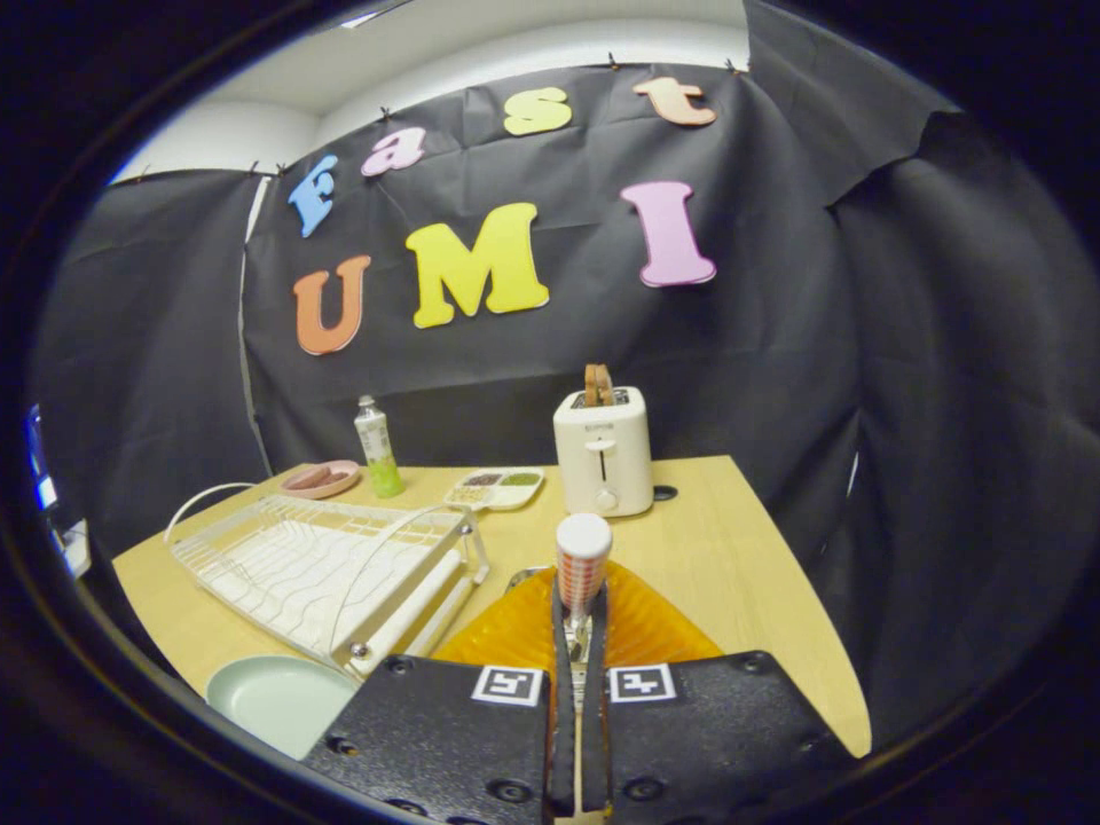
[request] the white toaster seen at (x=603, y=450) how wide
Give it in inches. Just the number.
[reply] 4.6
[request] What's the spatial distance between the green bottle seen at (x=384, y=477) and the white toaster seen at (x=603, y=450) (inches)? Just the number.
[reply] 17.2
[request] At what distance from the camera does the green bottle seen at (x=384, y=477) appear (inches)? Just the number.
[reply] 24.4
